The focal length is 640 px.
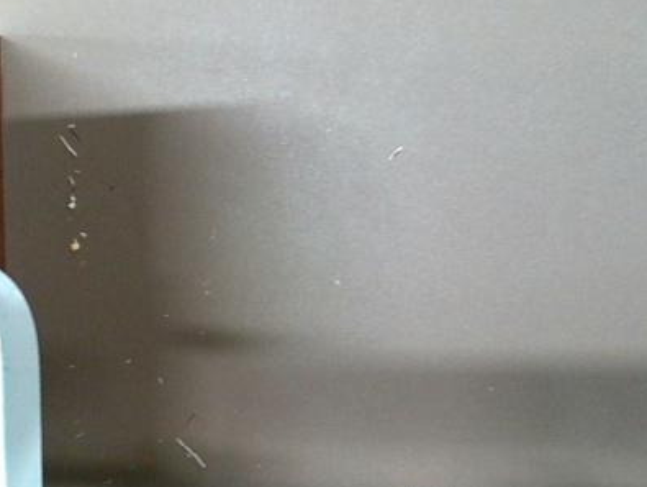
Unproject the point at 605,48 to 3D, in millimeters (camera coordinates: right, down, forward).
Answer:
(102, -71, 243)

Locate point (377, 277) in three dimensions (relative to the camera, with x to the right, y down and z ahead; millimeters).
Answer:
(21, 14, 255)

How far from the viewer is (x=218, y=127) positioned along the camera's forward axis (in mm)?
263

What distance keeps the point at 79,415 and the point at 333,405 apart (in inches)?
4.52

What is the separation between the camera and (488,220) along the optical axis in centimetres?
24.9

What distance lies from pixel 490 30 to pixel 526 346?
4.74 inches

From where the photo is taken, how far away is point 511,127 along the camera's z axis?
24.8cm

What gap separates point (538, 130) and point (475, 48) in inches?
1.53

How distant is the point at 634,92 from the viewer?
9.52 inches

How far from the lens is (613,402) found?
0.244 meters

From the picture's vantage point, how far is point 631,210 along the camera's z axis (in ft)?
0.795

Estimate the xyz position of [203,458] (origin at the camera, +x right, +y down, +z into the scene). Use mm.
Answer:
(-51, 92, 266)

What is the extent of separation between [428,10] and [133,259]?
0.513 ft

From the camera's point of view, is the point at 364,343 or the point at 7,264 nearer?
the point at 364,343

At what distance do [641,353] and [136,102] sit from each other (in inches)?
8.75

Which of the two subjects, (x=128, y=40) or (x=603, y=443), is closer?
(x=603, y=443)

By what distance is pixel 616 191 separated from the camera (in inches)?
9.57

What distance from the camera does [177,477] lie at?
26.8 centimetres

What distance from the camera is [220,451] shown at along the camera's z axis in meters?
0.265

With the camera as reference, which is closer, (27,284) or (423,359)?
(423,359)
